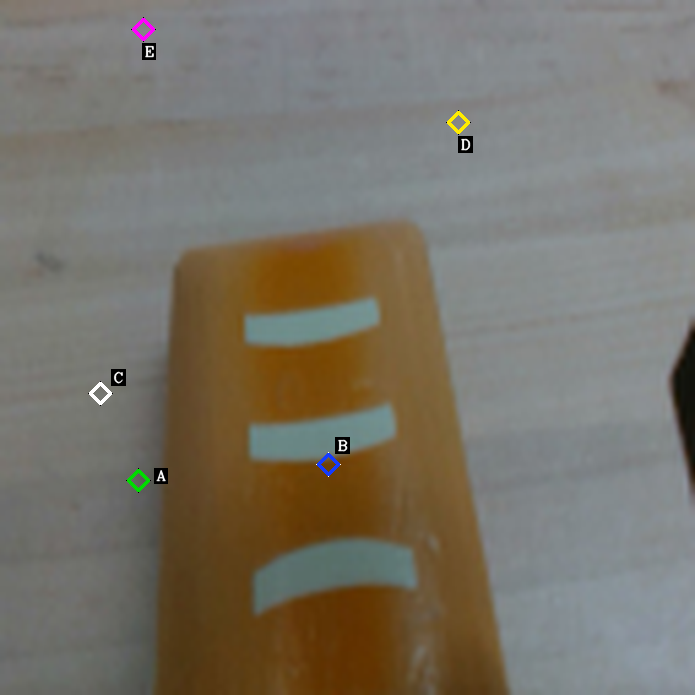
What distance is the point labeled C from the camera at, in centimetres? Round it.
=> 13
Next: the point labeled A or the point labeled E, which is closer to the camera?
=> point labeled A
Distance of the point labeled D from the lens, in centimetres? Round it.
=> 16
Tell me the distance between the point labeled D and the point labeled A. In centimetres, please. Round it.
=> 10
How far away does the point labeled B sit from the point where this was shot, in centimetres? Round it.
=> 9
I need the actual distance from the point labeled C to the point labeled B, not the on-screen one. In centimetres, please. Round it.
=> 6
